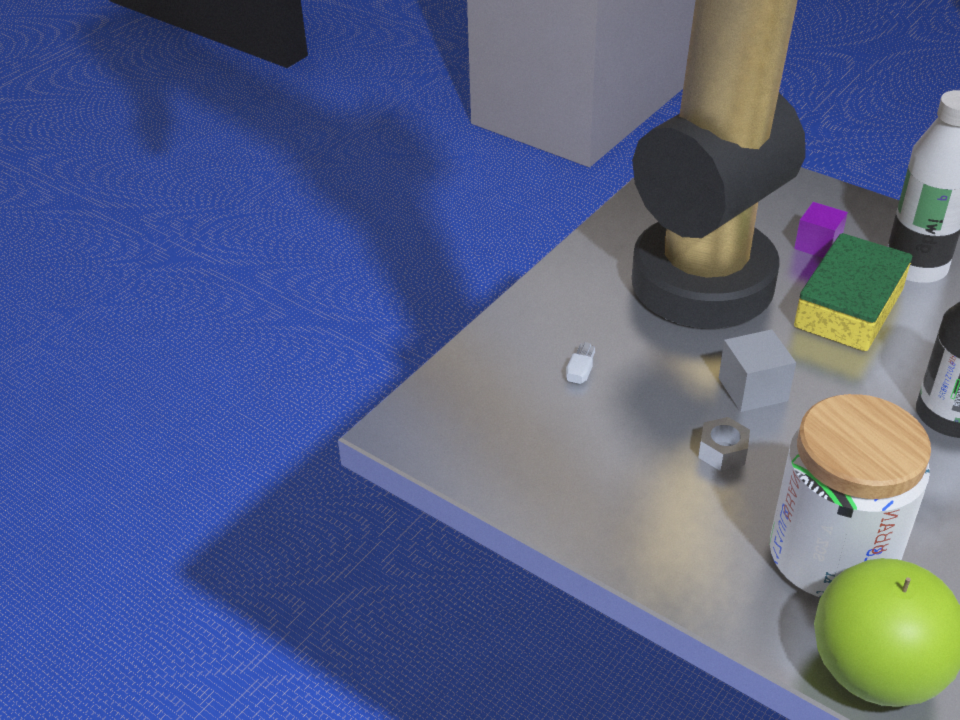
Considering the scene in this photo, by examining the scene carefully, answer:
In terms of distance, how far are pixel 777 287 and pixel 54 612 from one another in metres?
1.063

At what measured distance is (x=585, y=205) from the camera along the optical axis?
220.3cm

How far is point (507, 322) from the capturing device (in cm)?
94.2

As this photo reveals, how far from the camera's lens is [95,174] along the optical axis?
2319 mm

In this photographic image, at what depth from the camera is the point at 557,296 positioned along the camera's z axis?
96.4cm

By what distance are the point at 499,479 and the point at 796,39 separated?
212.2cm

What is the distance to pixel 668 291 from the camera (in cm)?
91.6

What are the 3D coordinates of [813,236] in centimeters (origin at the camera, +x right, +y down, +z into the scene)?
(27.7, -10.2, 98.6)

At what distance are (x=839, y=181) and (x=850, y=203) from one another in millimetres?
35

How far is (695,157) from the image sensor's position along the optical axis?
2.751 ft

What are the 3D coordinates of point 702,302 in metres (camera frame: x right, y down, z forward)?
(0.170, -0.044, 0.909)

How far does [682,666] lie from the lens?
1469 millimetres

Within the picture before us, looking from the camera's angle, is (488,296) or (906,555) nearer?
(906,555)

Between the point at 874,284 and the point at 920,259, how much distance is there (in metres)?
0.069

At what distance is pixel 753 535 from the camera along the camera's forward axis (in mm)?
777

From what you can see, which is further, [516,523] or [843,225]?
[843,225]

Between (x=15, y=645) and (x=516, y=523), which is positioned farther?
(x=15, y=645)

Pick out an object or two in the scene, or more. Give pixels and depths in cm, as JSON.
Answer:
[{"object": "sponge", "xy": [852, 291], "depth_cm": 90.5}, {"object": "jar", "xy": [848, 489], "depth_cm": 67.0}]
